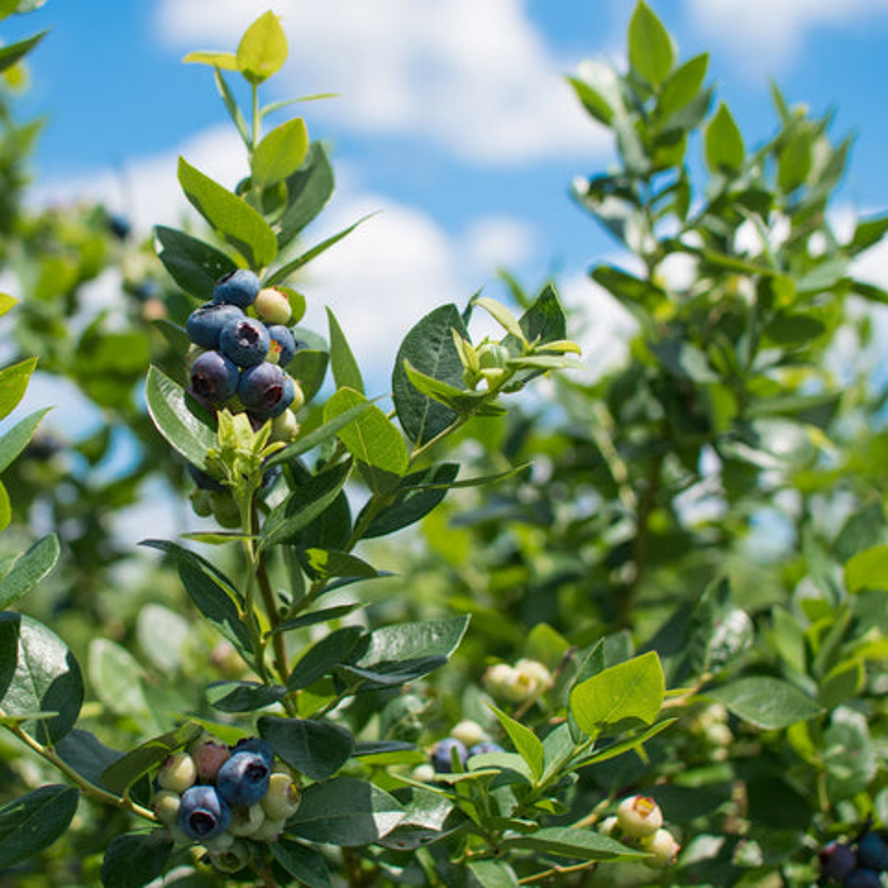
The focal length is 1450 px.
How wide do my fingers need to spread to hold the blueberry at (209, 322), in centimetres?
1.6 cm
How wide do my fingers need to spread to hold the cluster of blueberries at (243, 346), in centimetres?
4.3 cm
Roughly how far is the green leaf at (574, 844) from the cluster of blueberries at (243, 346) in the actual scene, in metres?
0.174 m
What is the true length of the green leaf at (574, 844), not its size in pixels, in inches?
1.7 in
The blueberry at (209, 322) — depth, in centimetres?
42.0 cm
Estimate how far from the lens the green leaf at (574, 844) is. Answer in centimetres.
42.7 cm
